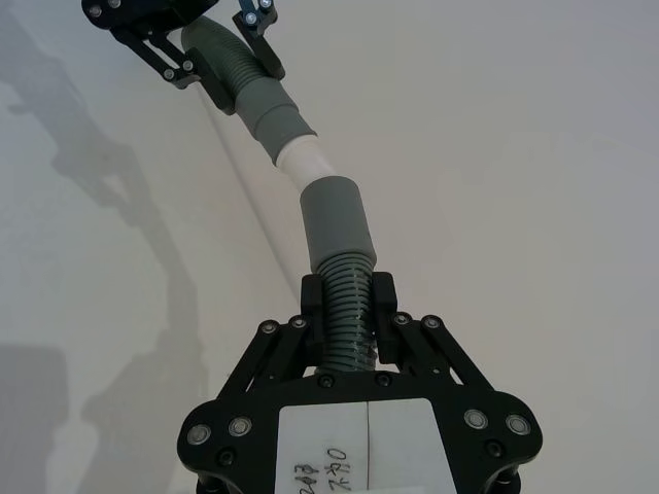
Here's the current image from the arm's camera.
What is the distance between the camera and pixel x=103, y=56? 308 millimeters
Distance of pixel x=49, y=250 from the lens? 294 millimeters
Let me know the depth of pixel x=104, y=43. 309 millimeters
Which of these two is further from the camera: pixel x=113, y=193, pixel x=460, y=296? Pixel x=460, y=296
